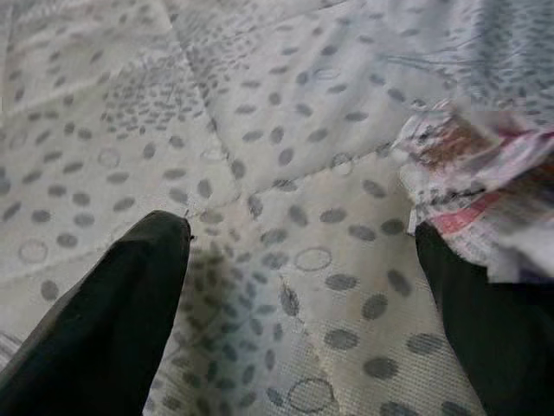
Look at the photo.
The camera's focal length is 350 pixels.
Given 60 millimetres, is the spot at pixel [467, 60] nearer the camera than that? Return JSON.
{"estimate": false}
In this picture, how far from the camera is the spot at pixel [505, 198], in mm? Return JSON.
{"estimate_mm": 74}
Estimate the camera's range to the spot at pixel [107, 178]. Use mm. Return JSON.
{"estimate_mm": 120}
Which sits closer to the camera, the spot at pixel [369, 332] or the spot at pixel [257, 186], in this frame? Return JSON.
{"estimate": "spot at pixel [369, 332]"}
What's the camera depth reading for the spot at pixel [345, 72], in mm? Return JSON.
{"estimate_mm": 130}
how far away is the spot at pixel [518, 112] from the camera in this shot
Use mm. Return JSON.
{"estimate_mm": 108}
